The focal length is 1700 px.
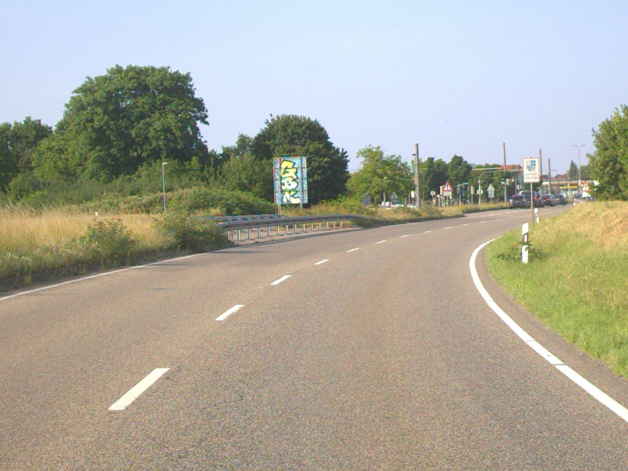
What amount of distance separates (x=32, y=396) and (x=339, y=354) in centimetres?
462

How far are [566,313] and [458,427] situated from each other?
9616 mm

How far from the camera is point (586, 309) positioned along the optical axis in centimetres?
2057

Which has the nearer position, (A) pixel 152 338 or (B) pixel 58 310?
(A) pixel 152 338

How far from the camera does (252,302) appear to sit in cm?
2388

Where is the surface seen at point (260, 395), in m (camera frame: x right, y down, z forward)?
(-0.41, 1.23, 13.12)

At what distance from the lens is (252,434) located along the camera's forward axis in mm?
10941

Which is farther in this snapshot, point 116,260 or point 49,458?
point 116,260

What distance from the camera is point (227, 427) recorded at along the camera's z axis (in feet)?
37.0

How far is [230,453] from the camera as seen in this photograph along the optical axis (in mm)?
10241

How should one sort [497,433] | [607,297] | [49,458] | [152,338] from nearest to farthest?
[49,458] → [497,433] → [152,338] → [607,297]

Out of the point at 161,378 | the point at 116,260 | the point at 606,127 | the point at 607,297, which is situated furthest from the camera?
the point at 606,127

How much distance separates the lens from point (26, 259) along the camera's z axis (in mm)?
29329

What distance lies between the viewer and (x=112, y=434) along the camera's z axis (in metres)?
10.9

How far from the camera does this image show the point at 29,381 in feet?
45.7

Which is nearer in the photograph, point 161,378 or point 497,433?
point 497,433

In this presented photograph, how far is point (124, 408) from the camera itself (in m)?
12.2

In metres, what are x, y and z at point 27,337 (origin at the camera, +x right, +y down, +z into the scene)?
(-3.05, 1.08, 18.17)

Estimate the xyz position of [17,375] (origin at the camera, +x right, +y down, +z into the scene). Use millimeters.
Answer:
(-2504, 1173, 14396)

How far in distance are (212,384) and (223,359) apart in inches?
80.3

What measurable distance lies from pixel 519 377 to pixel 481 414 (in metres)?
2.71

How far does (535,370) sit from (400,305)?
8.83 metres

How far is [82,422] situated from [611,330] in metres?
7.63
